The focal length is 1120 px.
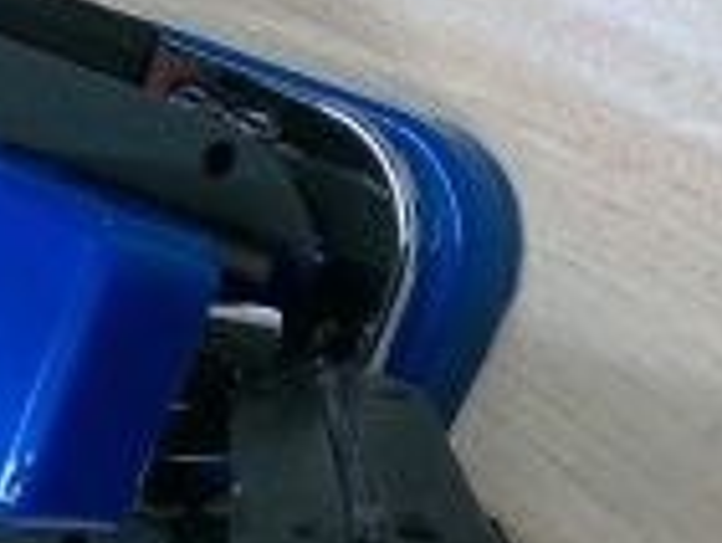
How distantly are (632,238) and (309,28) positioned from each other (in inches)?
1.79

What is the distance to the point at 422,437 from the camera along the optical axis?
8.0cm

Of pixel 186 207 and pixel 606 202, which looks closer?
pixel 186 207

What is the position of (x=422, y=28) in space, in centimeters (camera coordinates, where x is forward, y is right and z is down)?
(12.7, 0.6, -2.6)

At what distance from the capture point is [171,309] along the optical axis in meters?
0.078

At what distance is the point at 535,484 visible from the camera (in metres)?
0.114

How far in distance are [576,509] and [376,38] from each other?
0.056 meters

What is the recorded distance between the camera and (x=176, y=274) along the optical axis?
7.8 cm

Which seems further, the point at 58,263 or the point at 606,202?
the point at 606,202

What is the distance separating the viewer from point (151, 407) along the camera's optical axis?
8.0 cm

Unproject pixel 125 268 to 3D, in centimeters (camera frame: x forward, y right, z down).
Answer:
(7.6, -1.6, 0.0)

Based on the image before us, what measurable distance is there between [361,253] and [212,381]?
0.82 inches

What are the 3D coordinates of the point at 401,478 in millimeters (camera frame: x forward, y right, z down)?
(73, 3, 14)

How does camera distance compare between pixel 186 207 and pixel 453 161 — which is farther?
pixel 453 161

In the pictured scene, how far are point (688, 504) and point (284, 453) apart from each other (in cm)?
4.8

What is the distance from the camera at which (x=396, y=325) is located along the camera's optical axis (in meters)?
0.109

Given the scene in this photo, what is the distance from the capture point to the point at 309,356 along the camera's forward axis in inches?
4.23

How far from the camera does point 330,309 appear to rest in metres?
0.106

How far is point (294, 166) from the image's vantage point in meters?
0.107

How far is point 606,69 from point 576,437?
37 mm

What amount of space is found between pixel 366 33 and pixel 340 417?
2.35 inches
